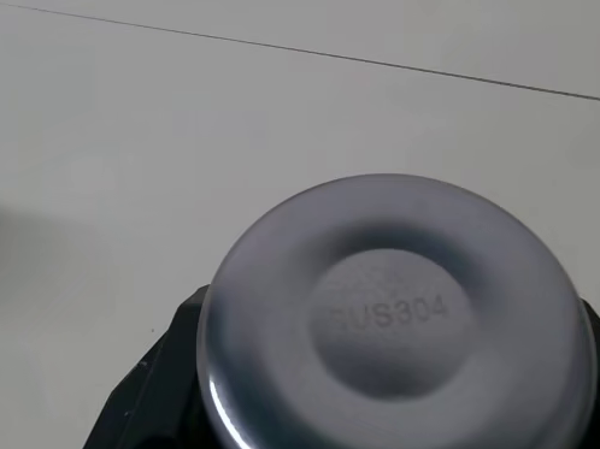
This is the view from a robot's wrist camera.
(1) Where along the depth axis is pixel column 433, row 185, counting from the camera?
Solution: 70 millimetres from the camera.
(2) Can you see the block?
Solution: No.
(3) What's the as-the-crow-flies distance from pixel column 522, row 324 to pixel column 482, row 287?
Solution: My estimate is 7 millimetres.
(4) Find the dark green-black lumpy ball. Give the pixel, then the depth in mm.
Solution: I can't spot any dark green-black lumpy ball.
